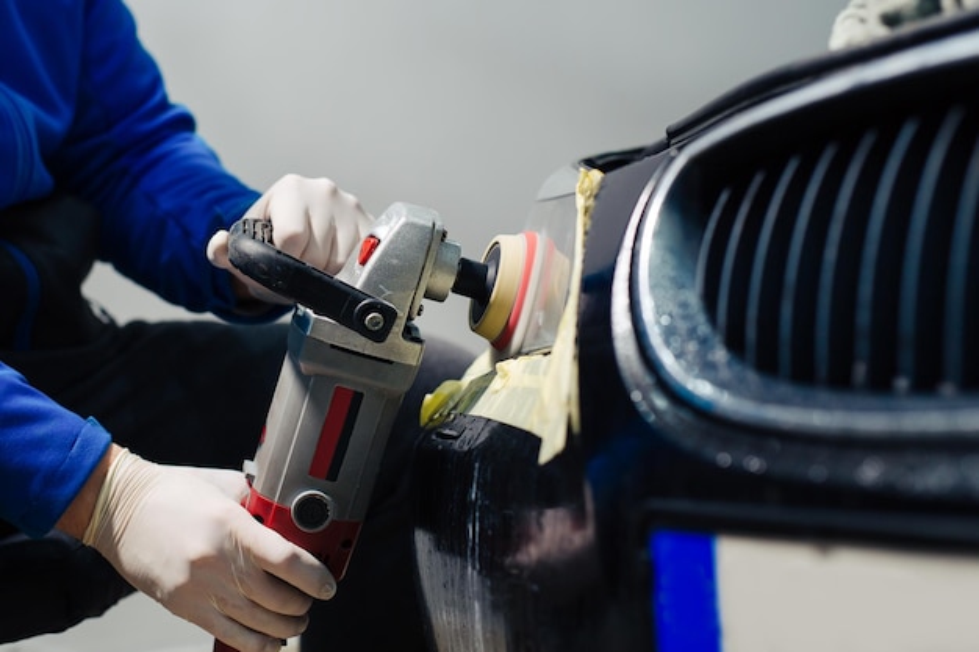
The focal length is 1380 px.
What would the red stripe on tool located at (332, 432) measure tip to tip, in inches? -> It's about 2.4 inches long.
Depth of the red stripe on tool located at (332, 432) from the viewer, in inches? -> The camera is 35.2 inches from the red stripe on tool located at (332, 432).
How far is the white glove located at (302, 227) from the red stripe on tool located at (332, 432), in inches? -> About 7.8 inches.
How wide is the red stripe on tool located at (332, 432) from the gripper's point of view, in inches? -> Roughly 0.7 inches.
